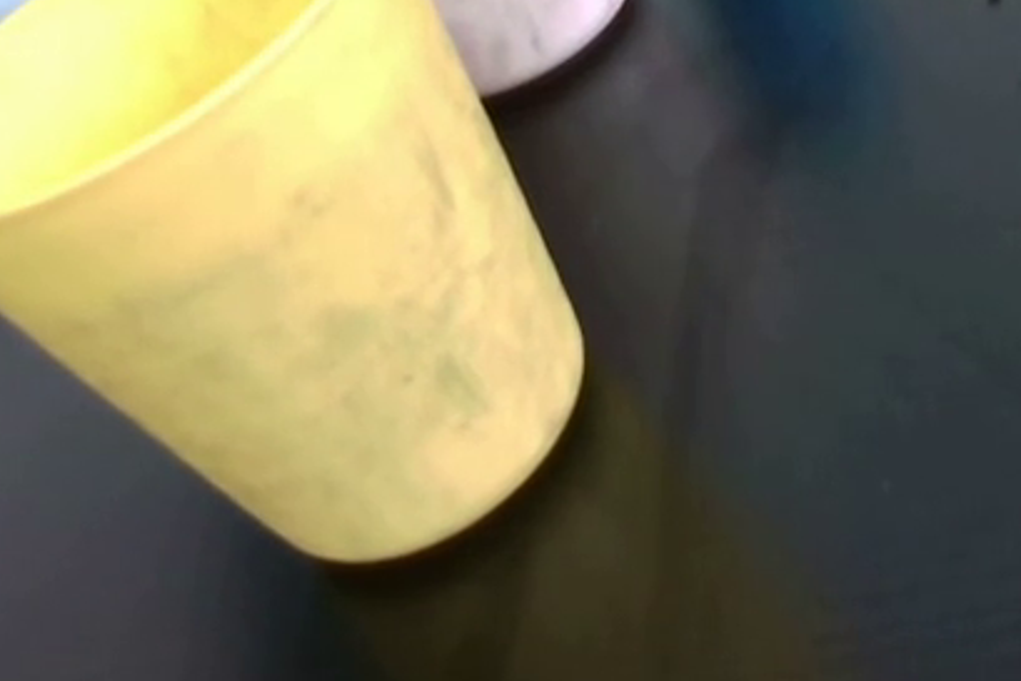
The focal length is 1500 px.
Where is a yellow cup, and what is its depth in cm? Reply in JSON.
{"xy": [218, 173], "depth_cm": 18.1}
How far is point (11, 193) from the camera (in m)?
0.227
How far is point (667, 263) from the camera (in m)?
0.256
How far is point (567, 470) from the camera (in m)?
0.227
